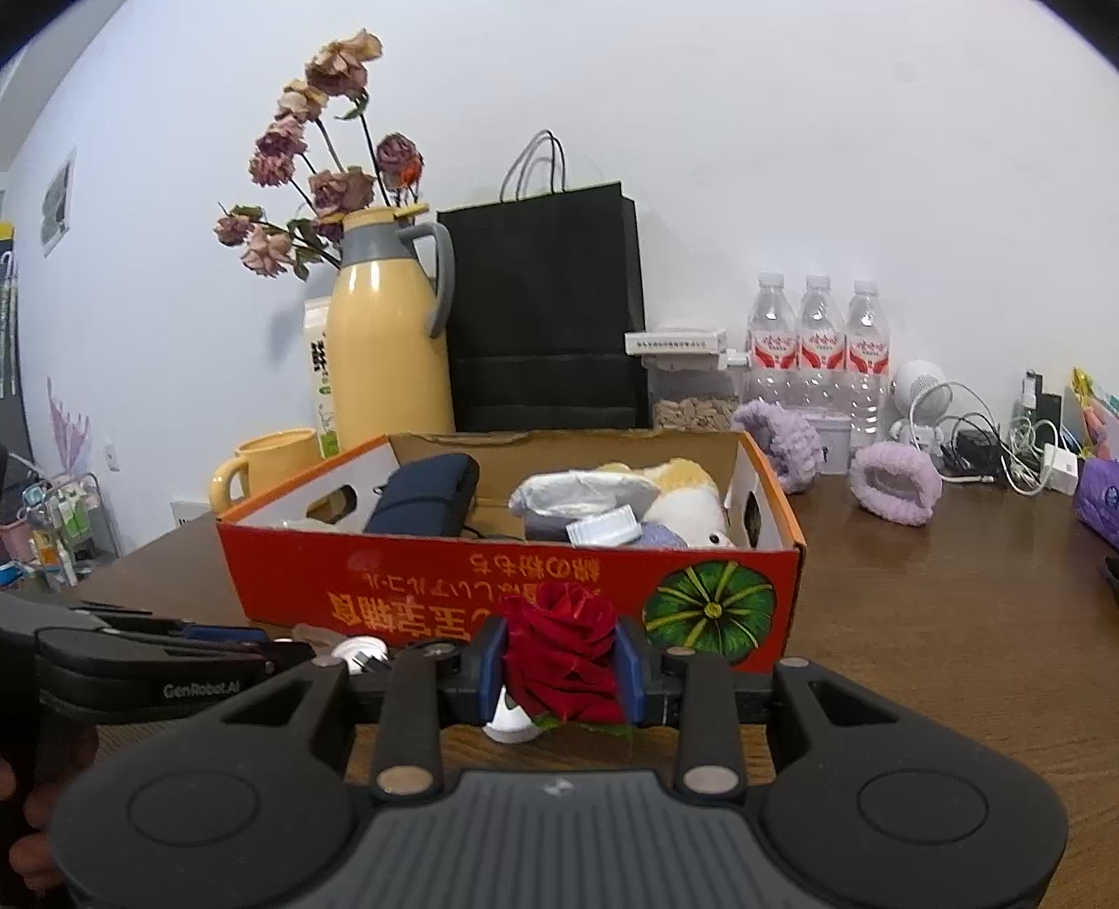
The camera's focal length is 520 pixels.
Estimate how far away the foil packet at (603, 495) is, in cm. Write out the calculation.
True size ≈ 8.9 cm
Edges: (508, 506), (658, 489)
Apparent size = sqrt((658 - 508)^2 + (506 - 489)^2) = 151 px
Depth = focal length * true size / apparent size = 520 * 8.9 / 151 = 30.6 cm
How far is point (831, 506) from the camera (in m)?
0.427
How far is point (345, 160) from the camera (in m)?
0.682
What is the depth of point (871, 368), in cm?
53.3
